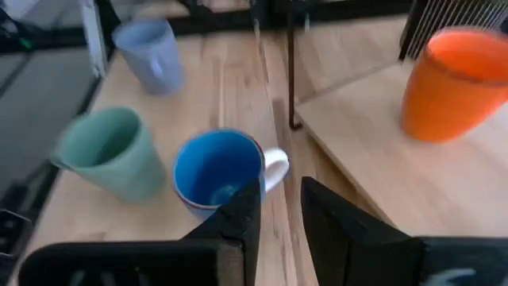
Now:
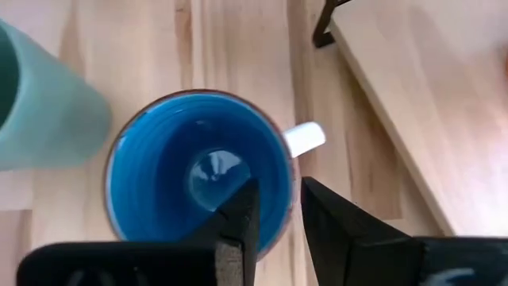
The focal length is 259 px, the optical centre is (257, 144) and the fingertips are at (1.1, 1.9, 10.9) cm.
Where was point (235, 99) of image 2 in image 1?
[243, 134]
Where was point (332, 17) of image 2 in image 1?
[294, 108]
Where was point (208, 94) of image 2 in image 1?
[227, 131]
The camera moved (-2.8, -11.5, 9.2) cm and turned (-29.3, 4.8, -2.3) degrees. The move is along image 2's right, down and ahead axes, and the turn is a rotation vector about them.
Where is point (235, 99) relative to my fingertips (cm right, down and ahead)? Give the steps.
Same point in image 1: (243, 134)
Lens distortion: small
With the camera's turn undone = (243, 134) rotated by (29.3, -4.8, 2.3) degrees = (220, -17)
Disparity in y = -17 − 99 = -116 px
Pixels from centre = -17 − 144 = -161 px
Depth = (focal length × move down − pixels from centre × move ahead) / disparity = (259 × (-11.5) − (-161) × 9.2) / (-116) = (-2978.5 − (-1481.2)) / (-116) = -1497.3 / (-116) = 12.9 cm
Right of the camera = (x − centre x) × depth / focal length = (235 − 257) × 12.9 / 259 = -1.1 cm
Down from the camera = (y − centre y) × depth / focal length = (99 − 144) × 12.9 / 259 = -2.2 cm
Offset = (right, down, depth) − fingertips = (-1.1, -2.2, 12.9) − (1.1, 1.9, 10.9) = (-2.2, -4.1, 2.0) cm
Would the fingertips close on that exact spot? no
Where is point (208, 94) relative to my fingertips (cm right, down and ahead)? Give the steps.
Same point in image 1: (227, 131)
Lens distortion: small
With the camera's turn undone = (227, 131) rotated by (29.3, -4.8, 2.3) degrees = (200, -23)
Disparity in y = -23 − 94 = -117 px
Pixels from centre = -23 − 144 = -167 px
Depth = (focal length × move down − pixels from centre × move ahead) / disparity = (259 × (-11.5) − (-167) × 9.2) / (-117) = (-2978.5 − (-1536.4)) / (-117) = -1442.1 / (-117) = 12.3 cm
Right of the camera = (x − centre x) × depth / focal length = (208 − 257) × 12.3 / 259 = -2.3 cm
Down from the camera = (y − centre y) × depth / focal length = (94 − 144) × 12.3 / 259 = -2.4 cm
Offset = (right, down, depth) − fingertips = (-2.3, -2.4, 12.3) − (1.1, 1.9, 10.9) = (-3.4, -4.3, 1.4) cm
Would the fingertips close on that exact spot? no
